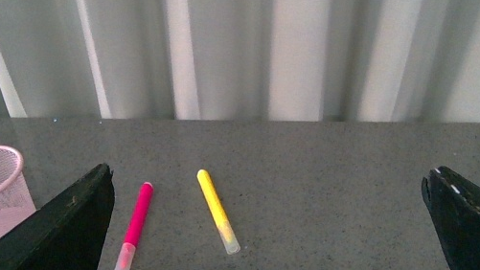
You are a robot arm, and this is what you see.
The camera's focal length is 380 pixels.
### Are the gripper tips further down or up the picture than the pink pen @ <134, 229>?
up

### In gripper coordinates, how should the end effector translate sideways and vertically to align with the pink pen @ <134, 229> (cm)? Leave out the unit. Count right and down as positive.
[-12.1, 28.6]

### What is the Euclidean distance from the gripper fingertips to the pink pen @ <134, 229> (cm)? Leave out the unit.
38.2

